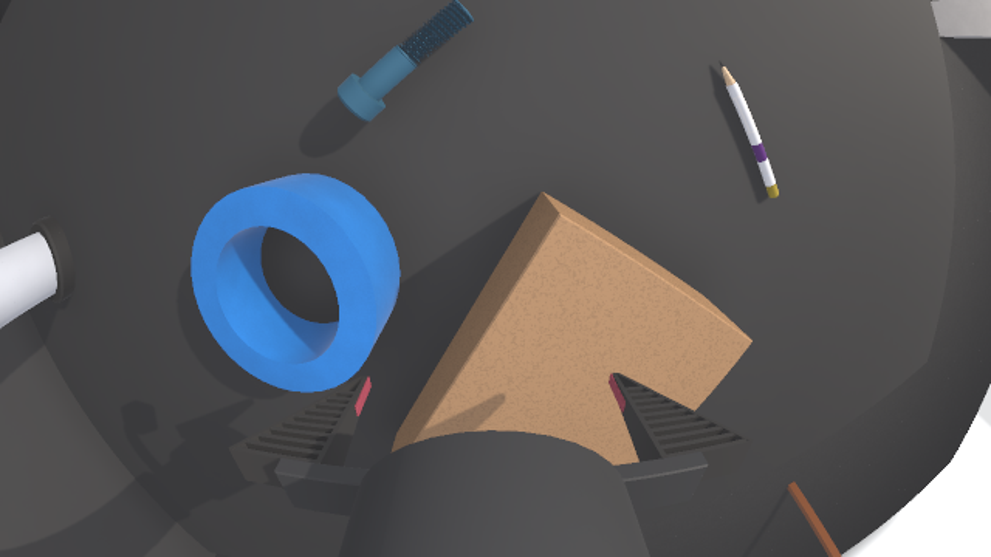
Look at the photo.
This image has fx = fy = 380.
The gap from the gripper tips to the bolt is around 147mm.
The hand-frame displacement from the fingertips to pixel (883, 243) is 333mm right, 40mm up and 80mm forward.
The gripper's remaining advance to be level with the pen is 77mm.
The horizontal offset in the image from the tool tip to the box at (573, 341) is 37mm right.
Laterally, the roll of tape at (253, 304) lies away from the gripper tips by 143mm left.
To be in line with the pen, the fingertips should slide 152mm right.
The distance between the lens and the box is 162mm.
The along-axis distance from the fingertips to the roll of tape works out to 70mm.
